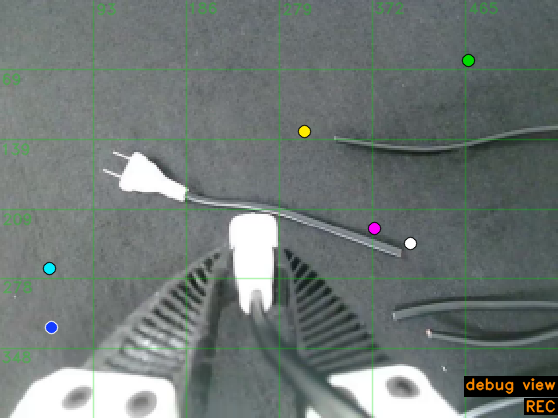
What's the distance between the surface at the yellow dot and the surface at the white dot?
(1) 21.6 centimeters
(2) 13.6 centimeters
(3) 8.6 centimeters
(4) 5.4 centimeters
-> 3
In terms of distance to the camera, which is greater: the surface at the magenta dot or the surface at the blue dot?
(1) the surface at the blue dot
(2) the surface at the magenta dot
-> 1
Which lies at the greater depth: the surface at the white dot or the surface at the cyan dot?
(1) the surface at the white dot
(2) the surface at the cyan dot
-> 2
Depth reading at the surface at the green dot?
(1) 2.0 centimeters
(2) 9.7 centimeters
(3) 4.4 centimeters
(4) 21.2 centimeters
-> 4
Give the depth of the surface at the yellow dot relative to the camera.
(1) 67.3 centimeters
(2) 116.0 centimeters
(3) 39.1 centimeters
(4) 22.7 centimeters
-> 4
